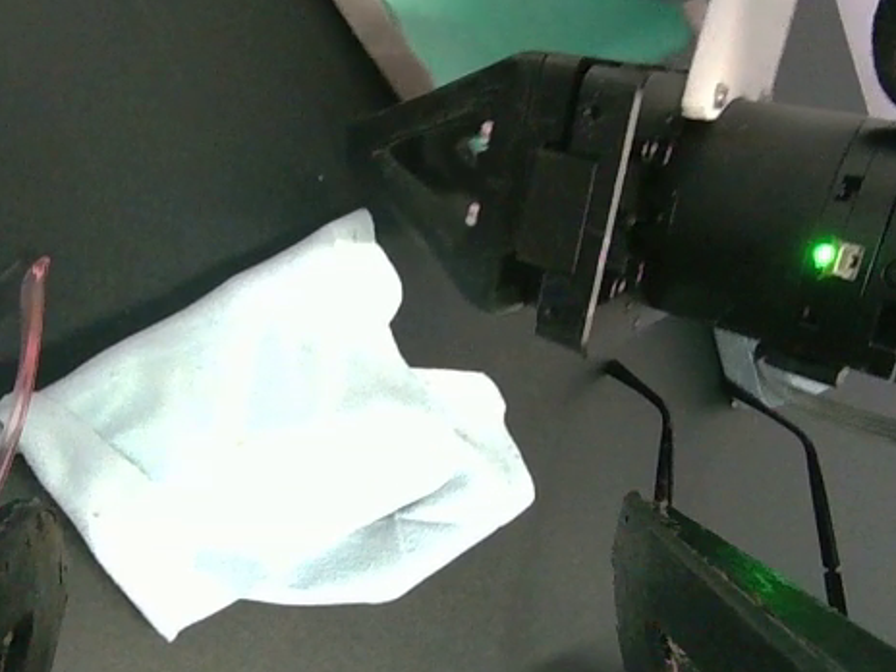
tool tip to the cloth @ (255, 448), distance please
4.5 inches
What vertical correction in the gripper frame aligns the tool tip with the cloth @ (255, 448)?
2.3 inches down
